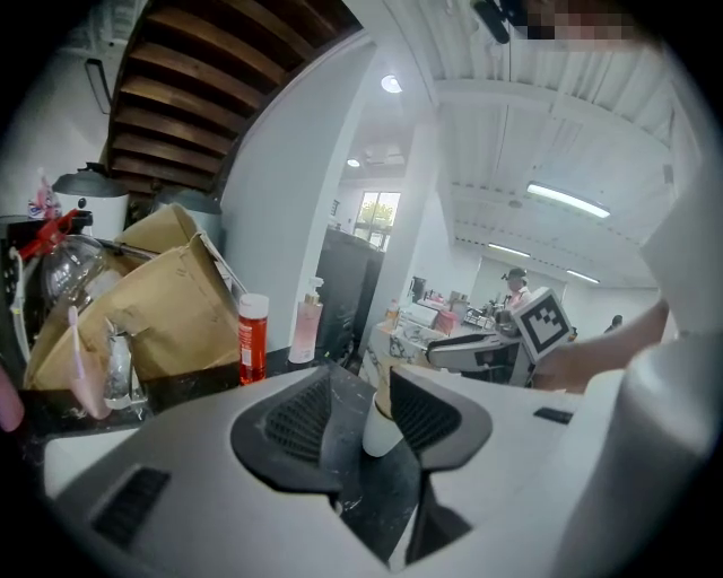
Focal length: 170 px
distance from camera to the spot at [452, 365]: 21.0 centimeters
distance between the spot at [294, 161] and the spot at [254, 266]: 68.5 centimeters
depth reading for the spot at [294, 161]: 80.7 centimeters
the spot at [458, 244] observed depth: 469.8 centimeters
depth gap the spot at [314, 259] vs the spot at [303, 366]: 33.2 centimeters
depth at the spot at [254, 266]: 99.0 centimeters
straight-line distance the spot at [477, 192] to the spot at [314, 259]: 320.1 centimeters
